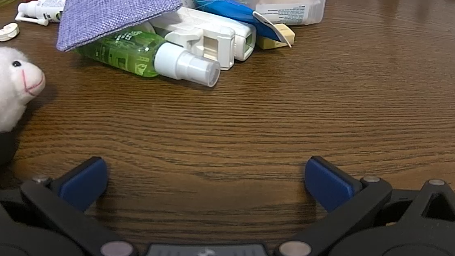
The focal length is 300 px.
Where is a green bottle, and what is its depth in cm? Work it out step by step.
Location: (137, 51)
Edges: (142, 76), (157, 35)
Apparent size = √((157 − 142)² + (76 − 35)²) = 44 px
Physical size ≈ 3.0 cm
Depth = focal length × physical size / apparent size = 300 × 3.0 / 44 = 20.5 cm
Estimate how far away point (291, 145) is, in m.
0.169
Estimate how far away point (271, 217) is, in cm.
13.4
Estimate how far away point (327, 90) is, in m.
0.210
